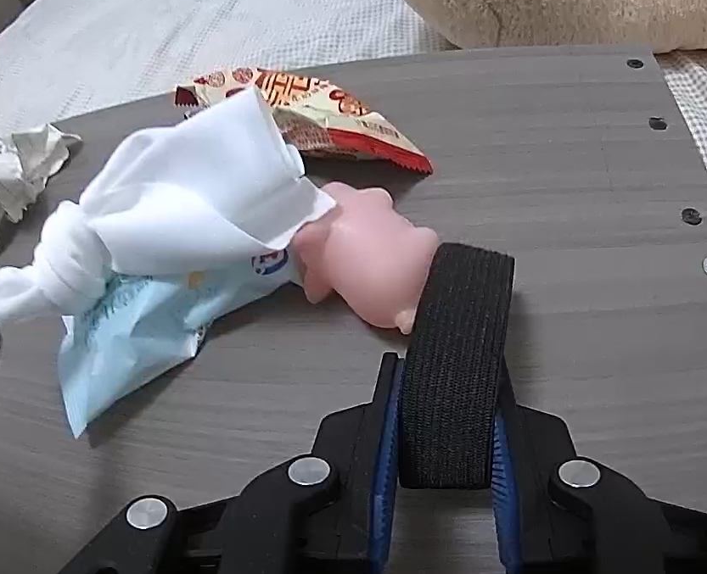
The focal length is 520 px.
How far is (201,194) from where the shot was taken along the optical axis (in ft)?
0.454

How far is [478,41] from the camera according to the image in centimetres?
32.9

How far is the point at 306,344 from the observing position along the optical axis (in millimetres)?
161

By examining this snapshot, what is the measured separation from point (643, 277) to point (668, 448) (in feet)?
0.181

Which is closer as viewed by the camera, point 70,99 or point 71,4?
point 70,99

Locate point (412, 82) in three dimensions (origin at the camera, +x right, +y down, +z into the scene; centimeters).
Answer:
(2.5, -9.3, 22.4)

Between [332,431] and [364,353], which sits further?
[364,353]

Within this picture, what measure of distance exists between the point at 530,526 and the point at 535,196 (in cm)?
12.8

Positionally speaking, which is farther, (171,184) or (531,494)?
(171,184)

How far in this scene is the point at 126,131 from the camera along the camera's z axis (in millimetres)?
265

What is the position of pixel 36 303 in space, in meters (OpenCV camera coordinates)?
(-0.104, 0.007, 0.148)

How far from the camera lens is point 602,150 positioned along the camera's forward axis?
17.6 centimetres

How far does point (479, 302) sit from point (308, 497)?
0.058m

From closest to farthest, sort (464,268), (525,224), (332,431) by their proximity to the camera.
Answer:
(332,431)
(464,268)
(525,224)

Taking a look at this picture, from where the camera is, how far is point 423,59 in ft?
0.764

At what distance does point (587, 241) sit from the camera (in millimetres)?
156

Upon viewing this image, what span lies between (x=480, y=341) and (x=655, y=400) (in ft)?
0.198

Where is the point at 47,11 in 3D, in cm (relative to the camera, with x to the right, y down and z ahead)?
(-68.1, -55.7, 86.0)

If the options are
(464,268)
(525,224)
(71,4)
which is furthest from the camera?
(71,4)

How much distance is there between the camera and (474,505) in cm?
12.1

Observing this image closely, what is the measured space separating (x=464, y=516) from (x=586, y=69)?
0.194 m

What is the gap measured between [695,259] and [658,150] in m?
0.053

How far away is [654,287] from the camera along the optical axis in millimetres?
140
